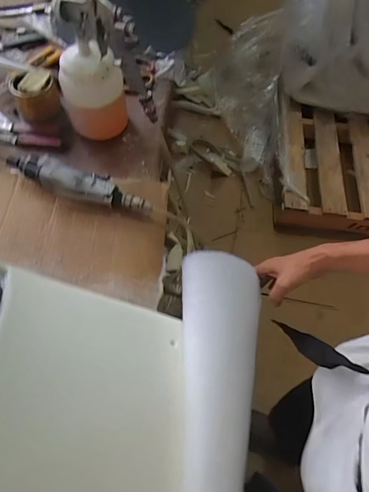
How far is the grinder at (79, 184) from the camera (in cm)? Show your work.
Edges: (6, 158), (152, 209)
True size: about 26.4 cm
Size in pixels = sqrt((152 - 6)^2 + (209 - 158)^2) = 155 px
Focal length: about 370 px
Distance = focal length * true size / size in pixels = 370 * 26.4 / 155 = 63.0 cm
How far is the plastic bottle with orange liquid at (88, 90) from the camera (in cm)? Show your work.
Edges: (84, 42), (101, 140)
True size: about 18.3 cm
Size in pixels = sqrt((101 - 84)^2 + (140 - 42)^2) = 99 px
Distance = focal length * true size / size in pixels = 370 * 18.3 / 99 = 68.4 cm
